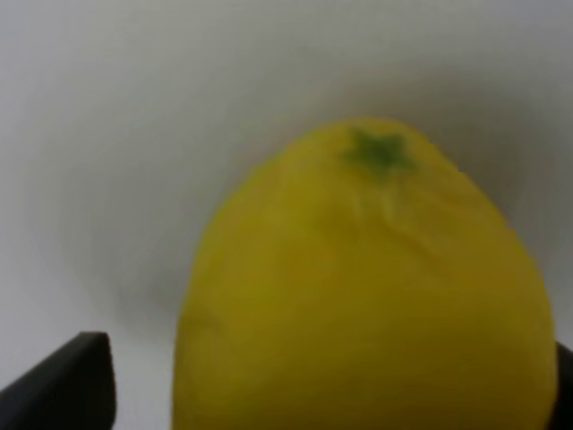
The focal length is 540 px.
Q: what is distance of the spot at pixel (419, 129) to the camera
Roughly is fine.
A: About 11cm
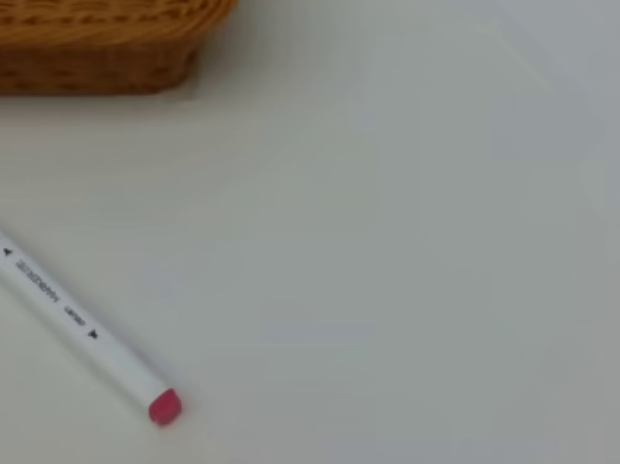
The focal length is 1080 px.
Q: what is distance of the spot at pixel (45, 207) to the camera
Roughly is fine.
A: About 49cm
